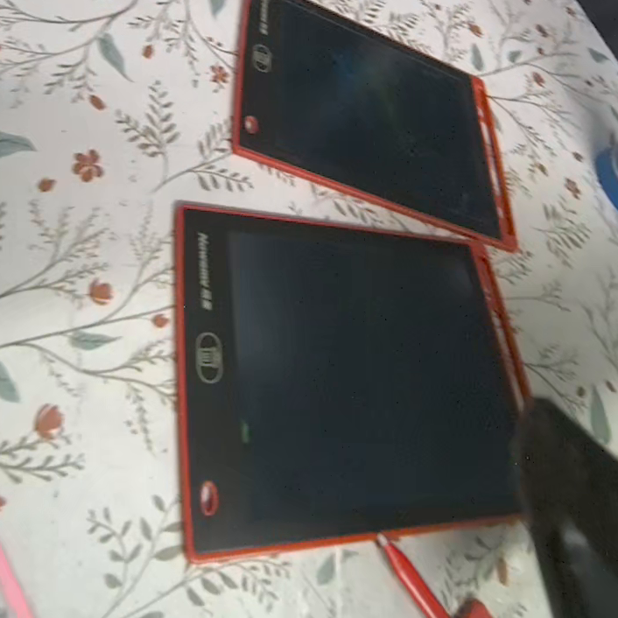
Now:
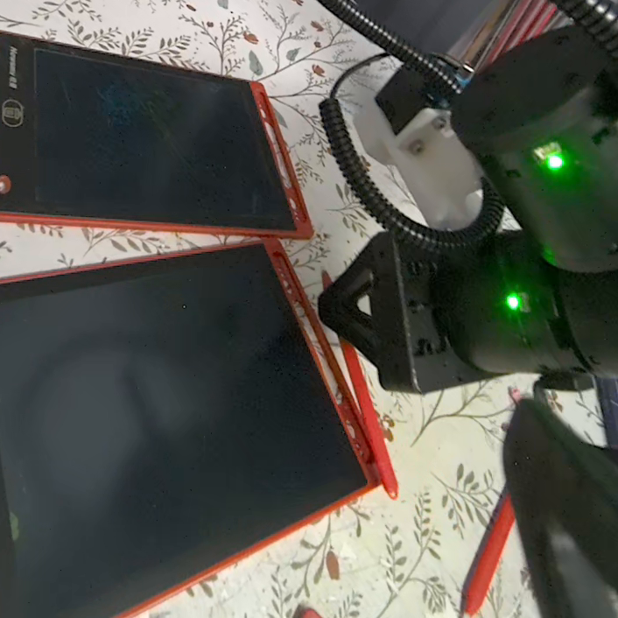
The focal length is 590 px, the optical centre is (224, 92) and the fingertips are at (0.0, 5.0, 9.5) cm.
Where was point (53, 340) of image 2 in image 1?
[284, 280]
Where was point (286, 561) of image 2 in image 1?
[461, 550]
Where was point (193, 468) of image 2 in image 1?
[389, 433]
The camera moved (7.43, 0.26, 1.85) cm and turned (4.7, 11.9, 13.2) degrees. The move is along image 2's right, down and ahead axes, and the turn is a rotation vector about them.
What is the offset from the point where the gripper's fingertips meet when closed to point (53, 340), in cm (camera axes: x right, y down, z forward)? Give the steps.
In image 1: (284, 280)
Lens distortion: small
Corrected for the turn = (284, 280) rotated by (-4.7, -11.9, -13.2) degrees = (210, 328)
Disparity in x = 210 - 53 = 157 px
Pixels from centre = 210 - 224 = -14 px
Depth = (focal length * move right - pixels from centre * move ahead) / disparity = (590 * 7.43 - (-14) * 1.85) / 157 = (4383.7 - (-25.9)) / 157 = 4409.6 / 157 = 28.1 cm
Right of the camera ≈ -8.2 cm
Down from the camera ≈ 11.0 cm
From the fingertips = (right, down, depth) - fingertips = (-8.2, 11.0, 28.1) - (0.0, 5.0, 9.5) = (-8.2, 6.0, 18.6) cm
Would the fingertips close on that exact spot? no
